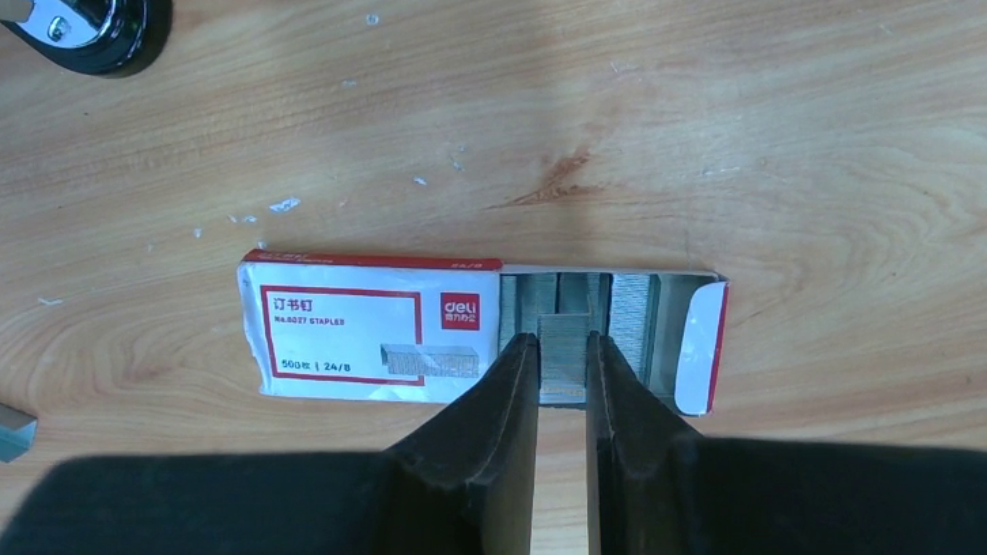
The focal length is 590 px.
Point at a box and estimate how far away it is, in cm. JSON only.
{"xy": [371, 328], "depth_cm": 15.3}
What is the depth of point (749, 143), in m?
0.146
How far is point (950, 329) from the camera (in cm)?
15.8
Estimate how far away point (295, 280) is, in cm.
15.1
